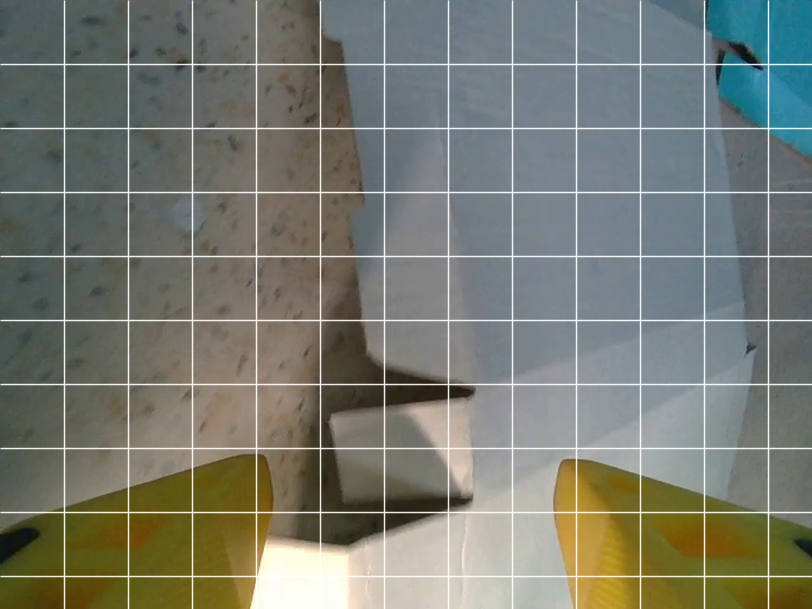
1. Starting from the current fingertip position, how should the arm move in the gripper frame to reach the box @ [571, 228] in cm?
4.8 cm to the right, then 2.4 cm up, then 8.0 cm forward
